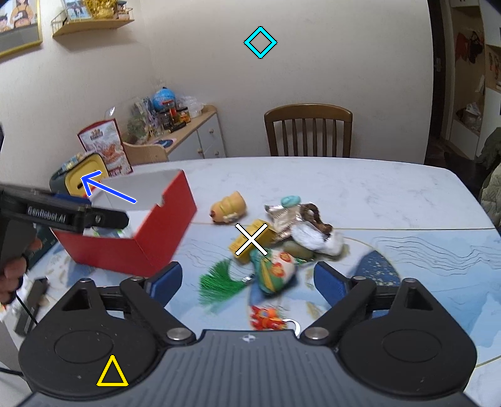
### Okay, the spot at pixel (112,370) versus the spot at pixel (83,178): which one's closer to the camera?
spot at pixel (112,370)

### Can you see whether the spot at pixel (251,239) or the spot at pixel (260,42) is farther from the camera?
spot at pixel (260,42)

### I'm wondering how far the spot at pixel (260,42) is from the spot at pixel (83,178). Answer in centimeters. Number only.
107.8

